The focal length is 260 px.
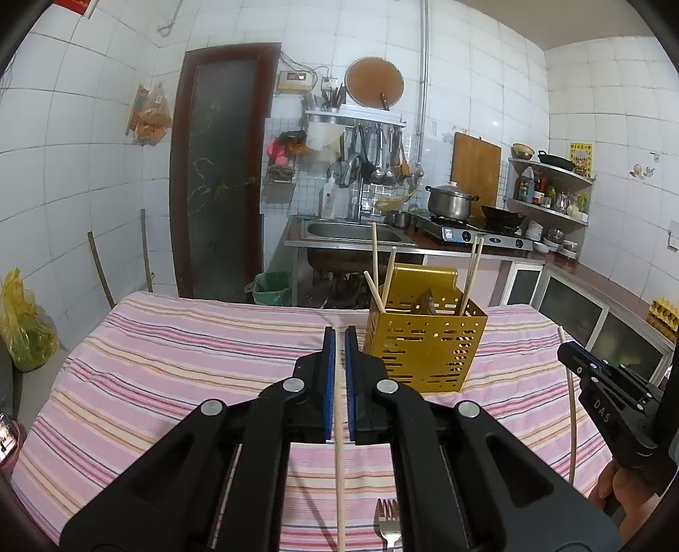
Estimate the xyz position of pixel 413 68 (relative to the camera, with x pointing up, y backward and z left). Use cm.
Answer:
(131.4, -128.0, -47.9)

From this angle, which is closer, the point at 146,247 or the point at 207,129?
the point at 207,129

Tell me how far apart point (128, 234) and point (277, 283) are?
1.036 meters

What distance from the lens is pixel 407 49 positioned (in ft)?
4.012

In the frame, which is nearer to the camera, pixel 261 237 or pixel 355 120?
pixel 355 120

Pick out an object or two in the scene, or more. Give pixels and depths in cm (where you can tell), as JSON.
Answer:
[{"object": "fork", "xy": [387, 520]}, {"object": "chopstick", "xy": [340, 467]}, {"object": "striped table", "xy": [170, 361], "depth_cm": 31.8}, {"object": "yellow caddy", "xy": [425, 353], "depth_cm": 31.3}]

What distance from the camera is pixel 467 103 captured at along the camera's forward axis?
4.584ft

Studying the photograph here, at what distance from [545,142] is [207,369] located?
2658 mm

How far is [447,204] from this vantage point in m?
1.247

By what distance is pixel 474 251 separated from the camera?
1.167ft

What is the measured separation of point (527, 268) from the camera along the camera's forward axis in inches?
49.28

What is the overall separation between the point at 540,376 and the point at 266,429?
0.498 m

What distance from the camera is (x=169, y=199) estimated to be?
54.83 inches

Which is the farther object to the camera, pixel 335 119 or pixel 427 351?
pixel 335 119

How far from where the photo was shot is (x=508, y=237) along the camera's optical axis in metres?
1.248

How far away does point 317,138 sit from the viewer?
49.17 inches

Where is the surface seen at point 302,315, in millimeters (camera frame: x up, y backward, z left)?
(-87, -498, 70)

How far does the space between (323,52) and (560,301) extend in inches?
81.26
